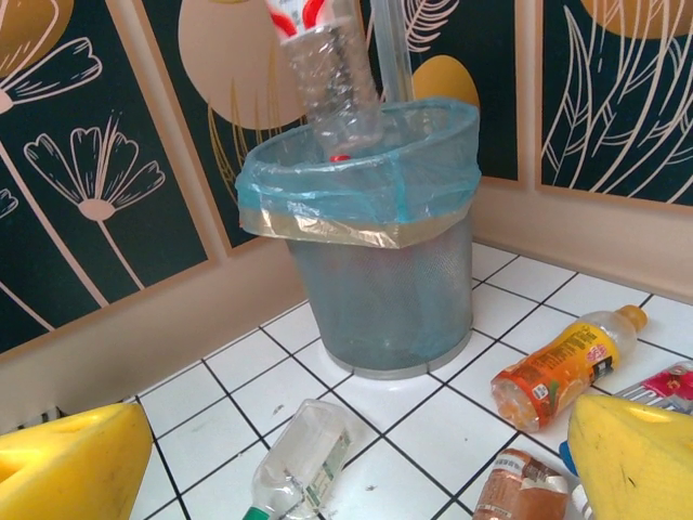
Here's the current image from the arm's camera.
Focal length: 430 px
Q1. If a tool sits on the left side of the orange-label bottle seen at (552,379) in the camera's view and pushes it sideways, will the orange-label bottle seen at (552,379) move away from the gripper?
A1. yes

Q2. Which half of the photo should I crop off to keep the orange-label bottle seen at (552,379), left or right?
A2. left

